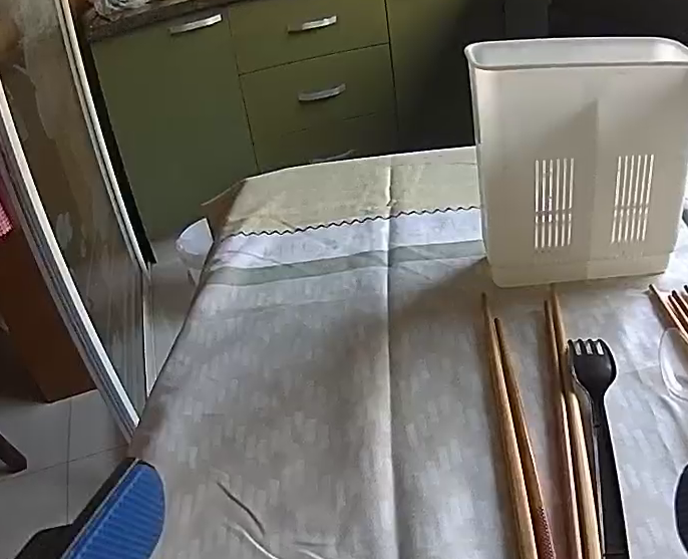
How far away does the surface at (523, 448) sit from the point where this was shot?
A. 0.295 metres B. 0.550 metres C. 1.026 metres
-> A.
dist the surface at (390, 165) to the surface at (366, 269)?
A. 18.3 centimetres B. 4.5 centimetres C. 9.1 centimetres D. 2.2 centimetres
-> A.
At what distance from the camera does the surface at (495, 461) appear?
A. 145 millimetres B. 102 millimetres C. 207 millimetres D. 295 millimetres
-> D.
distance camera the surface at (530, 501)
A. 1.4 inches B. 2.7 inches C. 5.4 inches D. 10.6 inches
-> D.
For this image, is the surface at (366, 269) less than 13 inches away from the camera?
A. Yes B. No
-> B.
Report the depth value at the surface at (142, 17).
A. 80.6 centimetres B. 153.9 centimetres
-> B.
